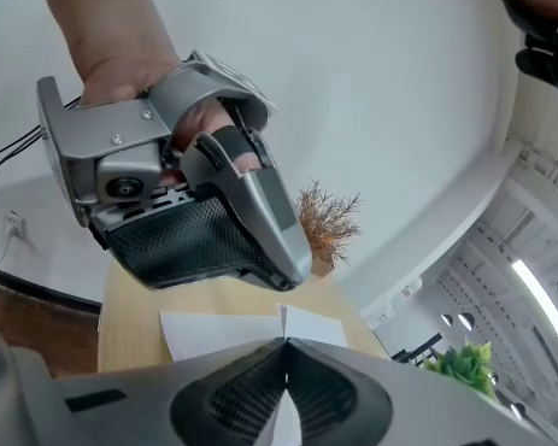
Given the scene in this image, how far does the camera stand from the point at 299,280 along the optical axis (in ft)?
0.397

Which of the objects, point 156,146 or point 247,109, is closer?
point 156,146

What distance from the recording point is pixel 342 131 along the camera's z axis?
559 millimetres

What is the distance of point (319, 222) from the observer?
0.486 m

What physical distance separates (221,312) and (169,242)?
16.7 cm

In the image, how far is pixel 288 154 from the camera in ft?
1.794

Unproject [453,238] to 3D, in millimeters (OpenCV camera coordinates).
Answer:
(1505, 79, 1194)

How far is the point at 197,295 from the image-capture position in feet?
0.756

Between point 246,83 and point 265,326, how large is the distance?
316 millimetres

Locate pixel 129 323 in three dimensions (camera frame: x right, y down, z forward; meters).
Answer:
(-0.151, 0.093, 0.136)

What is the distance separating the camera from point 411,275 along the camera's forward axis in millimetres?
1238

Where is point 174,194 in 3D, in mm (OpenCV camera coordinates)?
(-76, -22, 126)

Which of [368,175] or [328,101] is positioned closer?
[328,101]

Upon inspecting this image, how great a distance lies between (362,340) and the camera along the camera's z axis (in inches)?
21.64

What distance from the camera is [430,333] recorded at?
334.9cm

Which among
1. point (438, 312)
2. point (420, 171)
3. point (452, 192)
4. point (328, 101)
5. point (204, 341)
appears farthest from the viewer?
point (438, 312)

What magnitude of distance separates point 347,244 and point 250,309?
0.847 metres

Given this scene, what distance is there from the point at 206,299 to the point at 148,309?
0.281 feet

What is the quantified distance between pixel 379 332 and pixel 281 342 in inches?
224.10

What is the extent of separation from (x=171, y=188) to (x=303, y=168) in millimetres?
517

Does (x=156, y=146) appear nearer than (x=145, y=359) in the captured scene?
Yes

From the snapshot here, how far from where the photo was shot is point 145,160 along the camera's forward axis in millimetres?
83

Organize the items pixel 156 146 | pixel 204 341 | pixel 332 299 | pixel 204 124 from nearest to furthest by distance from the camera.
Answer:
pixel 156 146
pixel 204 124
pixel 204 341
pixel 332 299
